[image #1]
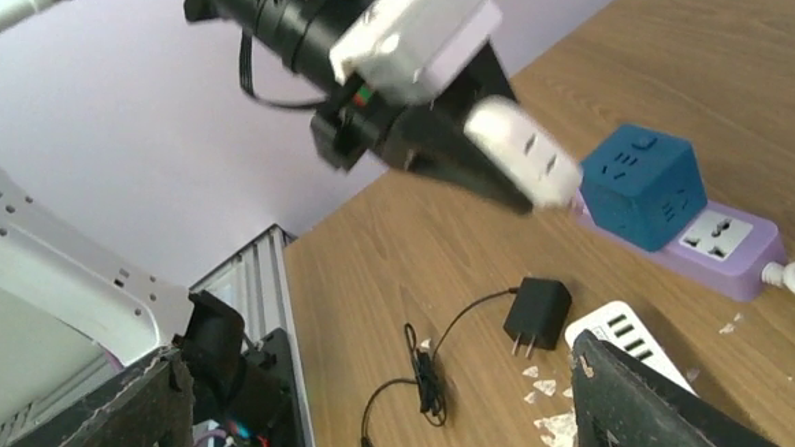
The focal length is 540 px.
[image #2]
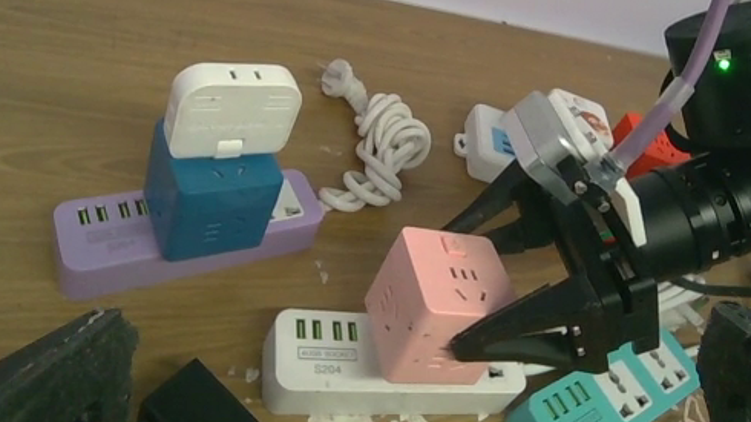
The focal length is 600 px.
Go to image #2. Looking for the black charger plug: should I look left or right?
Left
